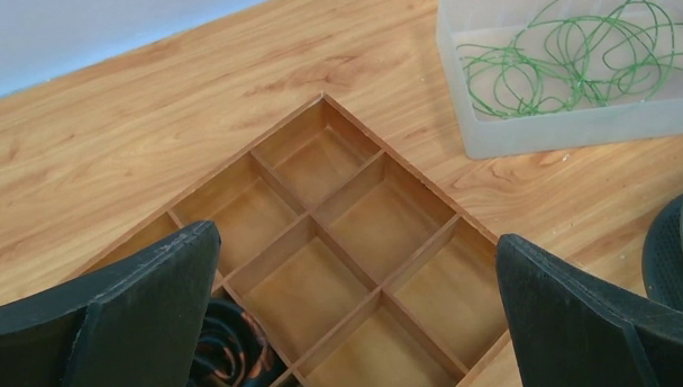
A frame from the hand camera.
(1) Is the surface at (x=21, y=170) out past 20 cm from the camera?
Solution: yep
(2) I'd like to know the distance between the surface at (x=102, y=241) and the surface at (x=372, y=249). Report lengths in centimetres.
Solution: roughly 24.4 cm
(3) How far is the surface at (x=525, y=386) from me, looking through this camera? Report lengths in centimetres.
Solution: roughly 12.1 cm
(4) What's the distance to the surface at (x=102, y=241) from the camera position? Report lengths in centimetres.
Solution: roughly 44.6 cm
(5) Tell me the distance from the camera to the surface at (x=360, y=223). Report lengths in centimetres.
Solution: roughly 42.9 cm
(6) Which is the more distant of the surface at (x=262, y=196) and the surface at (x=633, y=348)?
Solution: the surface at (x=262, y=196)
